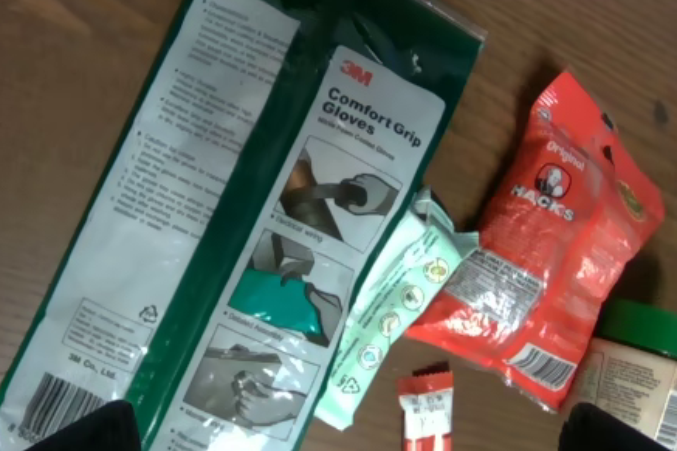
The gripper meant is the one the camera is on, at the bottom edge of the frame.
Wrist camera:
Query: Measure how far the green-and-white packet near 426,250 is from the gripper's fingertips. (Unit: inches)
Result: Approx. 6.7 inches
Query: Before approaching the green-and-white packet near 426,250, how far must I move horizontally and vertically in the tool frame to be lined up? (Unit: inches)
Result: Right by 1.6 inches and down by 1.5 inches
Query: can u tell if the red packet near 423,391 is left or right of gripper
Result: Right
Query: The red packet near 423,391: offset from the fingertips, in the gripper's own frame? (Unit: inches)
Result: Right by 1.7 inches, down by 4.8 inches and forward by 5.9 inches
